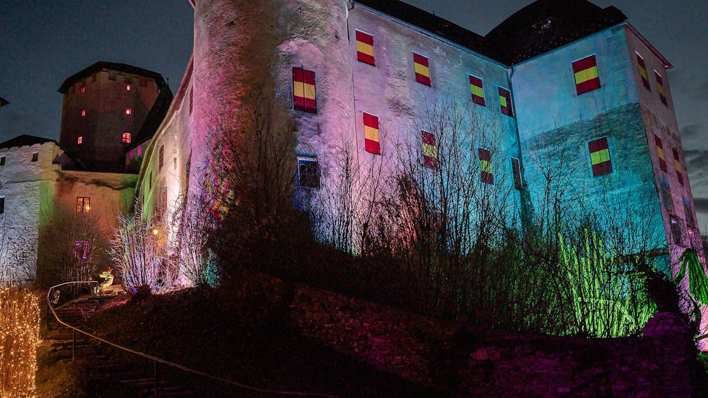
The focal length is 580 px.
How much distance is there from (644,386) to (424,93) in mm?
15435

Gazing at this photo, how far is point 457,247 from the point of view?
47.3 ft

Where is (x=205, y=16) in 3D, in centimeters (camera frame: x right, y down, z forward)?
(-522, -642, 1976)

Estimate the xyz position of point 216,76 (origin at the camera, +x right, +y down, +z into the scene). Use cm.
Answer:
(-452, -401, 1855)

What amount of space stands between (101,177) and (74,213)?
2956mm

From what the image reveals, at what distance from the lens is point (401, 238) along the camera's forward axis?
52.0 feet

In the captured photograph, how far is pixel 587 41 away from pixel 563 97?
2550 millimetres

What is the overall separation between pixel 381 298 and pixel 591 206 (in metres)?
12.8

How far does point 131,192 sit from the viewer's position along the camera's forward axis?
34.6m

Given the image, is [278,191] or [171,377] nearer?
[171,377]

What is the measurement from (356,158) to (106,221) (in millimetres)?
19955

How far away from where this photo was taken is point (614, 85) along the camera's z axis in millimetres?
24244

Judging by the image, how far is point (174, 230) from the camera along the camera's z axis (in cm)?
1931

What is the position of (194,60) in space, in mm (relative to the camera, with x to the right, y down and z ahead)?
(-6008, -5218, 21133)

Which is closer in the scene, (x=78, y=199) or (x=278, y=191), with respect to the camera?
(x=278, y=191)

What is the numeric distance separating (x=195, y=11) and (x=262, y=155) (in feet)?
25.6

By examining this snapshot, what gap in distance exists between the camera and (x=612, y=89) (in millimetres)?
24263

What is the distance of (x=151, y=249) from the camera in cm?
1925

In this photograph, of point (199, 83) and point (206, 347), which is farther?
point (199, 83)

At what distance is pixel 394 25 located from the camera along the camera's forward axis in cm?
2369

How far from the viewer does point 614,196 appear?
23.5 m

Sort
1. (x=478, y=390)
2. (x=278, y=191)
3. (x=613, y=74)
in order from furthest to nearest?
(x=613, y=74)
(x=278, y=191)
(x=478, y=390)

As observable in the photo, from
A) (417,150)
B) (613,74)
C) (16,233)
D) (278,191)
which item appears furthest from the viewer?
(16,233)
